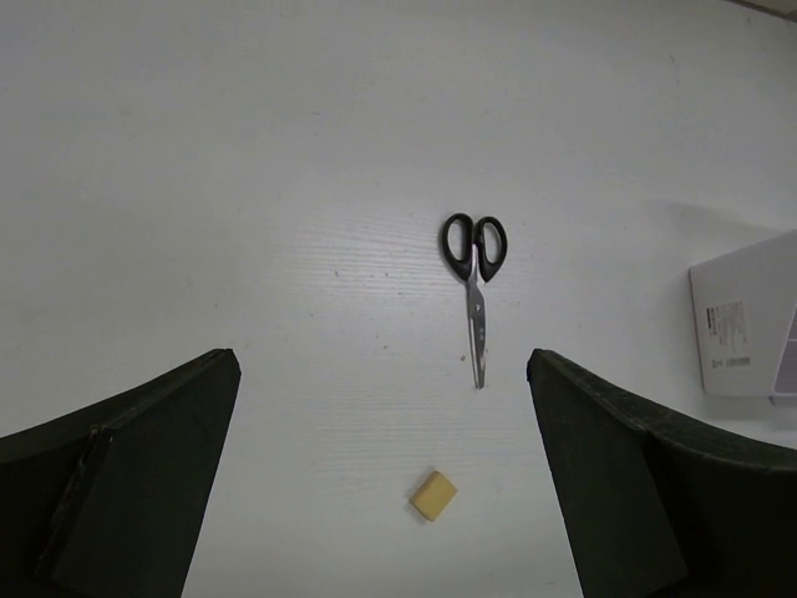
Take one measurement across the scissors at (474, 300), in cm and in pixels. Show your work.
Actual span ≈ 13.3 cm
Endpoints: (474, 222), (474, 365)
Apparent span = 365 - 222 = 143 px
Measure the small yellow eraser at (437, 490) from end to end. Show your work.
Actual span ≈ 3.3 cm
Endpoints: (420, 512), (447, 479)
Apparent span = √((447 - 420)² + (512 - 479)²) = 43 px
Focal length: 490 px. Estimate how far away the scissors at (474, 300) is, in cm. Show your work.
Depth = focal length × actual span / apparent span = 490 × 13.3 / 143 = 45.6 cm
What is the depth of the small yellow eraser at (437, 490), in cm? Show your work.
Depth = focal length × actual span / apparent span = 490 × 3.3 / 43 = 37.6 cm
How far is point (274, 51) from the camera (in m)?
0.430
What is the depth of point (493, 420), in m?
0.424
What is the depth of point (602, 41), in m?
0.562
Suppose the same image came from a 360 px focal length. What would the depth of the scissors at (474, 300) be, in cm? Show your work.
Depth = focal length × actual span / apparent span = 360 × 13.3 / 143 = 33.5 cm
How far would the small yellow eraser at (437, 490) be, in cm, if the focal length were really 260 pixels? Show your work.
Depth = focal length × actual span / apparent span = 260 × 3.3 / 43 = 20.0 cm
